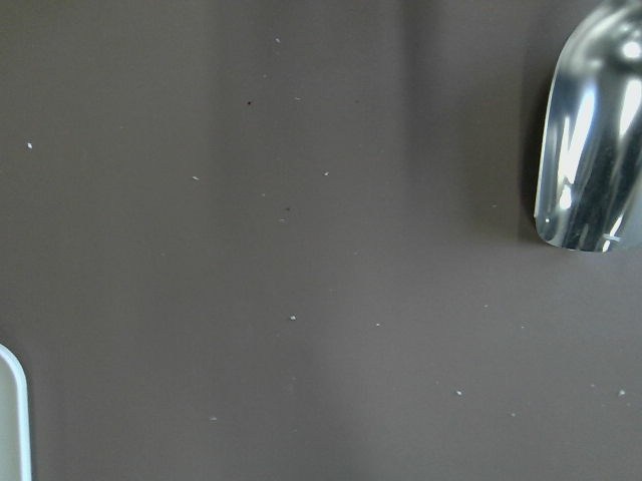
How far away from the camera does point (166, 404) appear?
0.304 meters

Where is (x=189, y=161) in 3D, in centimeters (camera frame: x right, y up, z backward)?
(-8.6, 5.0, -30.1)

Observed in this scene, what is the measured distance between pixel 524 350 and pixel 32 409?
0.325 m

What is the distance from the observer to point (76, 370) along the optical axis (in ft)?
1.003

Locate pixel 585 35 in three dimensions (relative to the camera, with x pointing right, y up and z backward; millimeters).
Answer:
(159, 123, -279)

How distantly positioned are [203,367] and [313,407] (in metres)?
0.077

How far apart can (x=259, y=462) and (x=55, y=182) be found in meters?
0.227

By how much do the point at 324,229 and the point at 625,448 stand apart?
0.792ft

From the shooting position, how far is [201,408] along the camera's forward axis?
0.304 metres

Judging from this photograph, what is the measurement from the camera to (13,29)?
0.301 m

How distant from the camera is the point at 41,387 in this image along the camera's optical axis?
0.306 m

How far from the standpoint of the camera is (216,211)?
301 mm

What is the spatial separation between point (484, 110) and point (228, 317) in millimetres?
211

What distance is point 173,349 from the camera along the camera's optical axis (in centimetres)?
30.4

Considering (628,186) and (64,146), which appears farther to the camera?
(64,146)

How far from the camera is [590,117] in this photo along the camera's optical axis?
273mm

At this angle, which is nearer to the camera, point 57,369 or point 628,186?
point 628,186

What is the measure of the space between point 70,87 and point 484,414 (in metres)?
0.342

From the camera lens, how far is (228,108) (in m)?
0.299

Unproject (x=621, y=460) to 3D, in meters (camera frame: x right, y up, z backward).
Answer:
(0.194, -0.144, -0.299)
